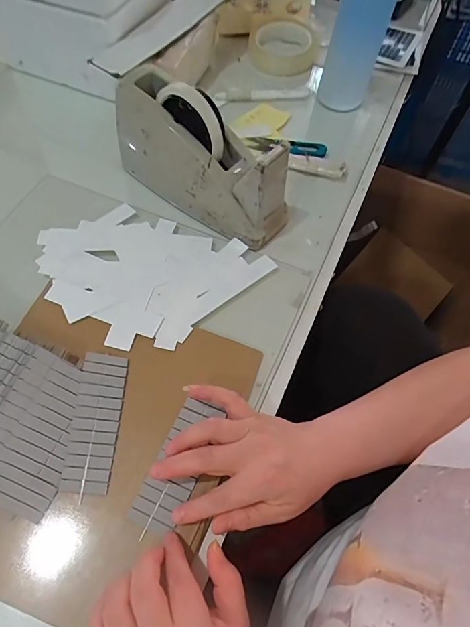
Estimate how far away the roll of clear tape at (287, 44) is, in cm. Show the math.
Edges: (248, 46), (318, 46)
Physical size ~ 10.8 cm
Size in the image = 318 - 248 = 70 px
Focal length ~ 410 px
Depth = focal length * physical size / size in the image = 410 * 10.8 / 70 = 63.3 cm
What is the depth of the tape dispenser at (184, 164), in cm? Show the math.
Edges: (115, 108), (287, 211)
Physical size ~ 22.1 cm
Size in the image = sqrt((287 - 115)**2 + (211 - 108)**2) = 200 px
Depth = focal length * physical size / size in the image = 410 * 22.1 / 200 = 45.3 cm
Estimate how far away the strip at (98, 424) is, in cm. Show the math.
Edges: (107, 354), (82, 495)
Physical size ~ 12.7 cm
Size in the image = sqrt((107 - 82)**2 + (495 - 354)**2) = 143 px
Depth = focal length * physical size / size in the image = 410 * 12.7 / 143 = 36.4 cm
